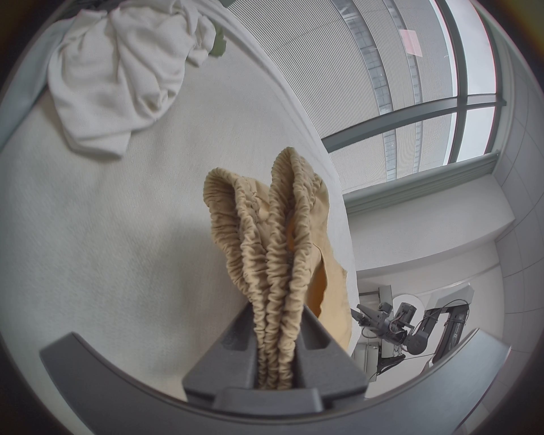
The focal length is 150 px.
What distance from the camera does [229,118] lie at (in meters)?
0.161

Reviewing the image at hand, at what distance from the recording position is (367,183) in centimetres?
148.4

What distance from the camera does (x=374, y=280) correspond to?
1825 mm

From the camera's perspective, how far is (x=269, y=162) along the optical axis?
0.718 ft

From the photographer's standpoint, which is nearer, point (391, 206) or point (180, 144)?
point (180, 144)

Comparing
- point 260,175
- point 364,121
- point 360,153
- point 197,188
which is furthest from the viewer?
point 360,153

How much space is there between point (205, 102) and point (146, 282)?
18.3cm

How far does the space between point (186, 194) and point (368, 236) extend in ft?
6.518

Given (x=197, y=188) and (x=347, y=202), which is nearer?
(x=197, y=188)

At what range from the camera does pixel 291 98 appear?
56.2 cm

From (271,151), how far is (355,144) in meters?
1.298

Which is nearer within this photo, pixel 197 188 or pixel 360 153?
pixel 197 188

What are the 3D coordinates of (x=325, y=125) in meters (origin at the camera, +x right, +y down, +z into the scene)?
(0.458, -0.798, 1.085)

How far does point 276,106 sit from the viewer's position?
1.049 feet

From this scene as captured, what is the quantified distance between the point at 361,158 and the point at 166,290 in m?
1.621

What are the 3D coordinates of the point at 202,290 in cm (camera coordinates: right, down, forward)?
(-5.1, 5.3, 9.4)

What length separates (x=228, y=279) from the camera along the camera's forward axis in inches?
4.54

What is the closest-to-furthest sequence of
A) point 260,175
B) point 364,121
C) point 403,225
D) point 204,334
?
point 204,334 → point 260,175 → point 364,121 → point 403,225

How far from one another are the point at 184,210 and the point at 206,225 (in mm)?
21

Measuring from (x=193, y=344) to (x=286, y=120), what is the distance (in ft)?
1.495

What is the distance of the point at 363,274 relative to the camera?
1.717 meters

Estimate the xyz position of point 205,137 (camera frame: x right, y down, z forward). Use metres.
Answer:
(-0.066, -0.080, 0.126)

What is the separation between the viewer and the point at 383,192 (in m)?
1.422
